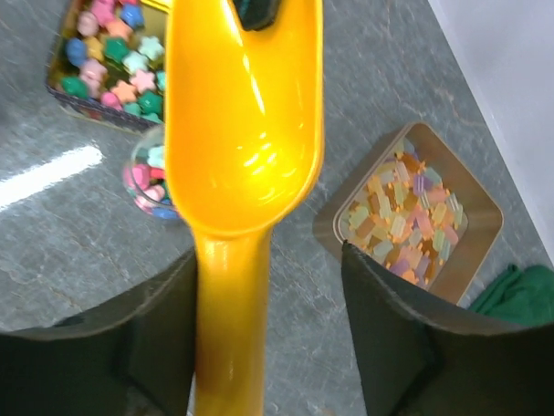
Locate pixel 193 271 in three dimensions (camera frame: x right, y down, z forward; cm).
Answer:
(-3.0, 2.3, 12.9)

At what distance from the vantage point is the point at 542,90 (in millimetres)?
466

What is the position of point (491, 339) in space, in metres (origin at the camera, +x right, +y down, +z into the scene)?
(0.031, 0.019, 0.051)

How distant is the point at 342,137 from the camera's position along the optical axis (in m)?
0.449

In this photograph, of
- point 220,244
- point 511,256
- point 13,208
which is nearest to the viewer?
point 220,244

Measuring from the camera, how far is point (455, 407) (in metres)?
0.063

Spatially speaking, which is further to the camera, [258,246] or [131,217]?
[131,217]

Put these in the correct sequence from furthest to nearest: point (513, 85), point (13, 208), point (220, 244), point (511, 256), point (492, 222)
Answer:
1. point (511, 256)
2. point (513, 85)
3. point (492, 222)
4. point (13, 208)
5. point (220, 244)

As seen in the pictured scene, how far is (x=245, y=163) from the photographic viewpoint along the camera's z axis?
0.132 metres

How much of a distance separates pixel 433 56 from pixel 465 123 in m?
0.110

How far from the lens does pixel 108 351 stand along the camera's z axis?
65mm

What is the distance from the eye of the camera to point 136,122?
13.13 inches

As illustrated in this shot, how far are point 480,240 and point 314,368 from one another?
26.8 cm

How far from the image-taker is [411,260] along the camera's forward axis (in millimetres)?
451

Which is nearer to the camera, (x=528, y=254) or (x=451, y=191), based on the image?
(x=451, y=191)

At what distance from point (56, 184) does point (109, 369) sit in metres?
0.332

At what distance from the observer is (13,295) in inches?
12.59

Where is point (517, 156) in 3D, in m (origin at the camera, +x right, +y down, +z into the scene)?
(0.367, -0.079, 0.534)

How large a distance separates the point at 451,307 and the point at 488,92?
0.552 meters

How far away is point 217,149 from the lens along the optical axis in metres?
0.134

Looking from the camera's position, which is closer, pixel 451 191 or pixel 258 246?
pixel 258 246

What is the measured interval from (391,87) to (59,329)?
0.495 metres

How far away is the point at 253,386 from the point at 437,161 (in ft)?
1.360
